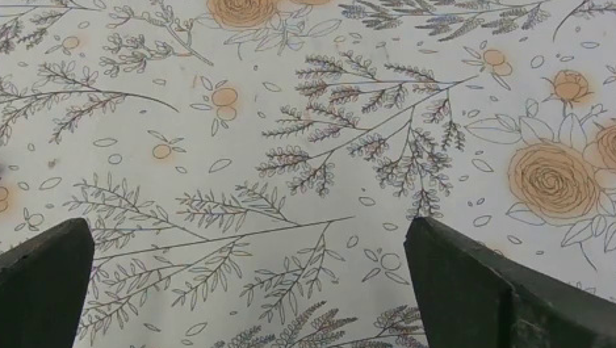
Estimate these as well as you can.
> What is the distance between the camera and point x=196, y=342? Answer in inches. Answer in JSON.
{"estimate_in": 8.8}
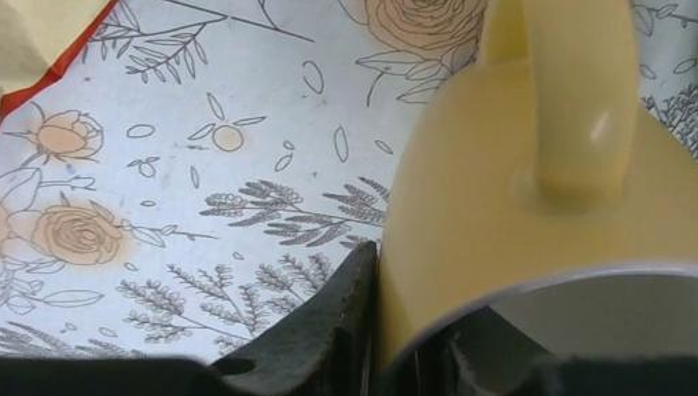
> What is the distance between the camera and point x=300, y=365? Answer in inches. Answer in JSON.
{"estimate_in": 3.0}
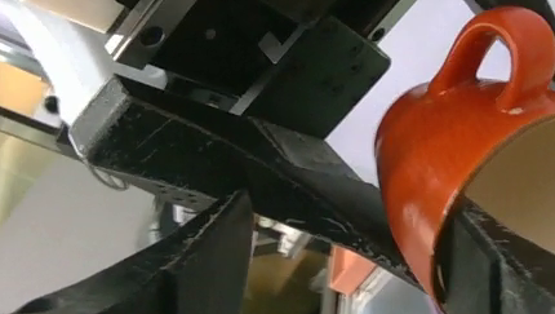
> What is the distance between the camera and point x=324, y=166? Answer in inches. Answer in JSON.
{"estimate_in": 6.9}
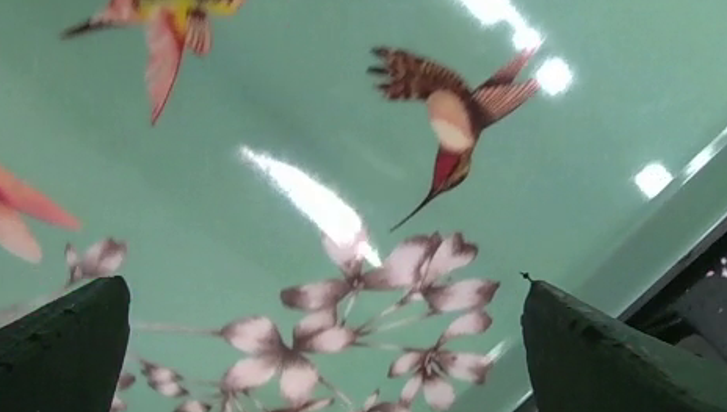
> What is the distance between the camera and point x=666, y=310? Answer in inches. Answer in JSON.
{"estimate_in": 11.6}
